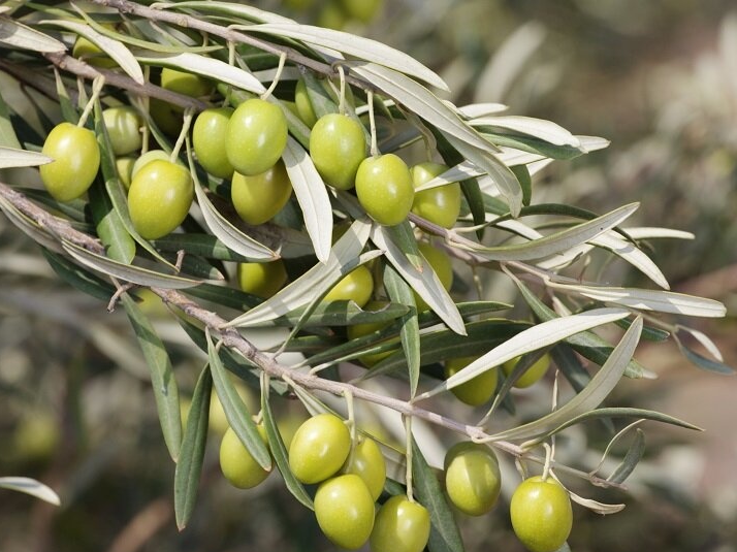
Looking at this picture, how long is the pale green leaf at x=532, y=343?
60 mm
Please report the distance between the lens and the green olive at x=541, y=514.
349 mm
